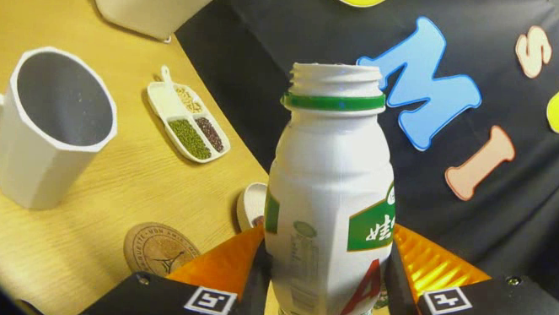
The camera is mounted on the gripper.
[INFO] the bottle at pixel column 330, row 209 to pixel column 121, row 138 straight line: 29.8 cm
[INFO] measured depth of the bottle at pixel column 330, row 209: 9.3 cm
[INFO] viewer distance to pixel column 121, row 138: 30.0 cm
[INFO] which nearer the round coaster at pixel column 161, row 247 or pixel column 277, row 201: pixel column 277, row 201
